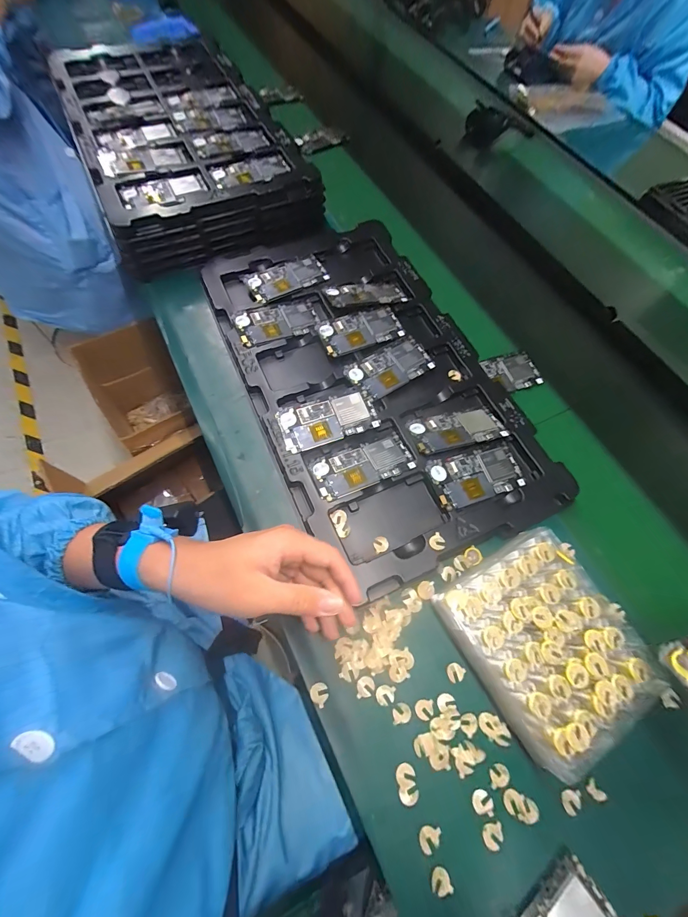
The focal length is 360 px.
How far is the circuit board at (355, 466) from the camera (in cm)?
44.8
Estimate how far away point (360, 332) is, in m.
0.53
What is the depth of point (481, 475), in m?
0.44
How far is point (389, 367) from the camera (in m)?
0.51
